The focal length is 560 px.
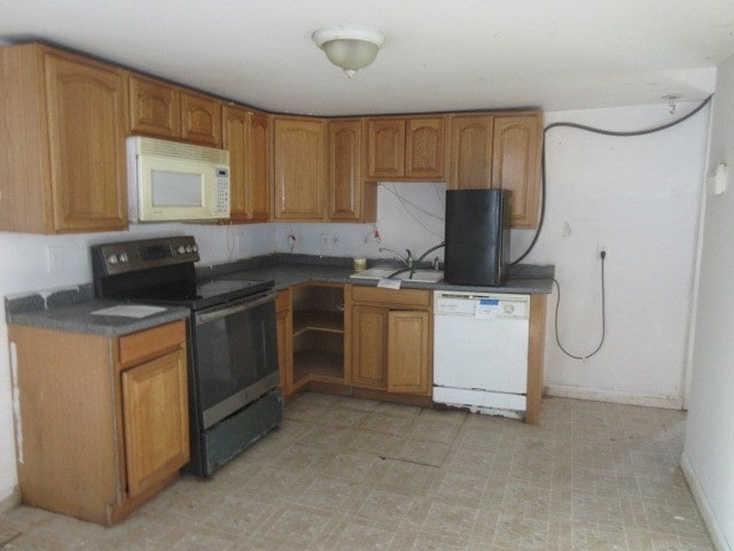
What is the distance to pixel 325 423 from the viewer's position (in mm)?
3568

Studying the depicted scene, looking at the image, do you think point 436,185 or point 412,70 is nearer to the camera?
point 412,70

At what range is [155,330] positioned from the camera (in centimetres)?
253

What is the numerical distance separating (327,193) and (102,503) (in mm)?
2537

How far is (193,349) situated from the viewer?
9.01ft

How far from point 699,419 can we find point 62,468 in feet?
9.82

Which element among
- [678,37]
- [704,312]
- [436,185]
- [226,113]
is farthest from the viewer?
[436,185]

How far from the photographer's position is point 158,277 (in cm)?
329

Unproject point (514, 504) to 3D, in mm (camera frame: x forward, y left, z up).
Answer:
(2635, -695, -1079)

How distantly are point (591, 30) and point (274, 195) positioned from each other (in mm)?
2522

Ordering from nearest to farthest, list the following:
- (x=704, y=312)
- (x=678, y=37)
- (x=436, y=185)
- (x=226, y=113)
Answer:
(x=678, y=37), (x=704, y=312), (x=226, y=113), (x=436, y=185)

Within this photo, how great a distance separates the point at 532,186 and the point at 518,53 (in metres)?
1.36

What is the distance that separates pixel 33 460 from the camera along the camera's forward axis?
8.38 ft

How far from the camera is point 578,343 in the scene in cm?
404

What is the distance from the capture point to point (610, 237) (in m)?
3.89

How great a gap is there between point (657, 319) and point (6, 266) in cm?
389

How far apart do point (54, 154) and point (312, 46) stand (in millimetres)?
1193

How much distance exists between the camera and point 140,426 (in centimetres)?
246

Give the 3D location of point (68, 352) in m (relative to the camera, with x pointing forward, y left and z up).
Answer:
(2.40, 1.28, -0.33)

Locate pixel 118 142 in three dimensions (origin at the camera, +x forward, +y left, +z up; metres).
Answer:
(2.72, 1.21, 0.65)

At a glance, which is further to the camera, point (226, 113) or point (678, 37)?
point (226, 113)

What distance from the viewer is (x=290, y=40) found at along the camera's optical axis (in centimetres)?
235

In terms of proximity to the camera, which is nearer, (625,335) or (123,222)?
(123,222)
